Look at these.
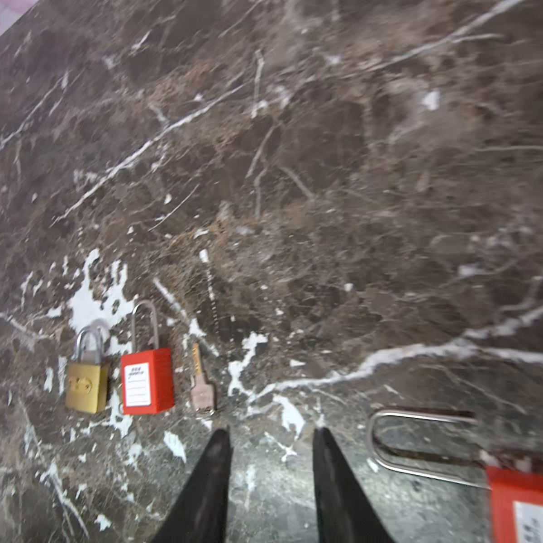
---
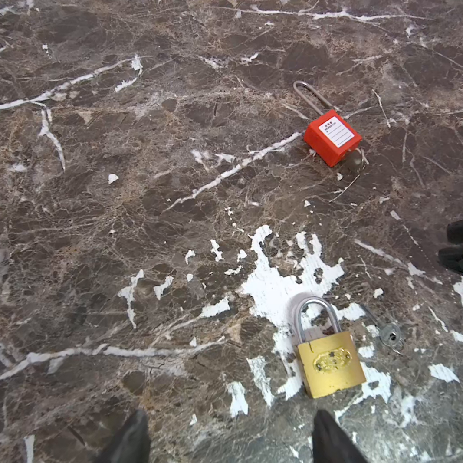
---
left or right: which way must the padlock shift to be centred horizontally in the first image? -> right
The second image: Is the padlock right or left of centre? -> right
